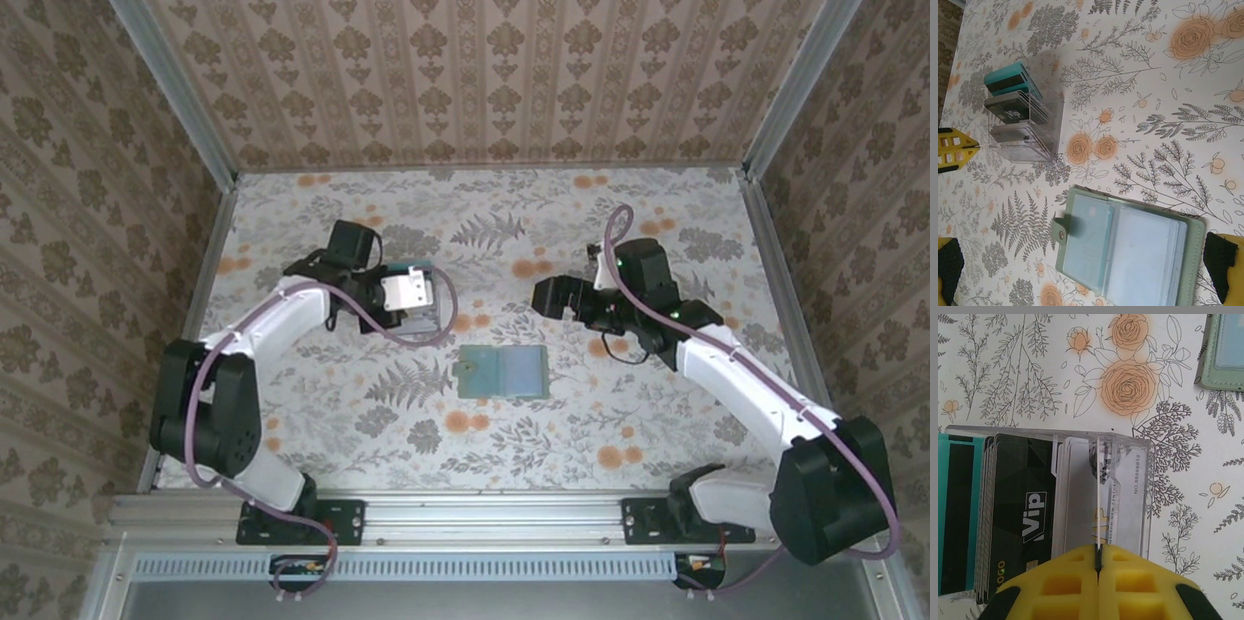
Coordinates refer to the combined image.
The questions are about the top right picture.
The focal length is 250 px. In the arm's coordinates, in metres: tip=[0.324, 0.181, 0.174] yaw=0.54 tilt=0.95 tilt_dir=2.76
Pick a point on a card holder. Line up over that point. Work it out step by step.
Card holder: pixel (1129, 245)
Where the gripper would land: (1202, 230)
Gap right in the image ≈ -0.070 m
Gap up in the image ≈ -0.014 m
Image right, in the arm's axes = (cos(yaw), sin(yaw)) = (cos(0.54), sin(0.54)) = (0.858, 0.514)
Image up, in the arm's axes = (-sin(yaw), cos(yaw)) = (-0.514, 0.858)
Move = gap right × image right + gap up × image up = -0.070 × (0.858, 0.514) + (-0.014) × (-0.514, 0.858) = (-0.053, -0.048) m
Target = tip + move = (0.324, 0.181) + (-0.053, -0.048) = (0.271, 0.133) m
Distance to move = √((-0.053)² + (-0.048)²) = 0.072 m
Already lined up (within 0.02 m)? 0.072 ≥ 0.02, so no
